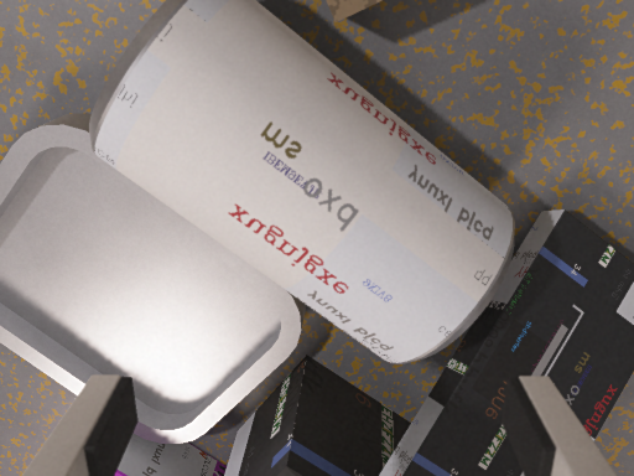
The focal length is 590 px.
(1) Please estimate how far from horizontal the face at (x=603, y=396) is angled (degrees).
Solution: 30
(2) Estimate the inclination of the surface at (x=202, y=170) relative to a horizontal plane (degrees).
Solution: 8
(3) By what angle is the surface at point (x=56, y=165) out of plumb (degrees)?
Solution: 90
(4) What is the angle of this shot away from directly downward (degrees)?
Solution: 25
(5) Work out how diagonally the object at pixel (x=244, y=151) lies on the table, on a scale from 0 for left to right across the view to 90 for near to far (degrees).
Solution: 38
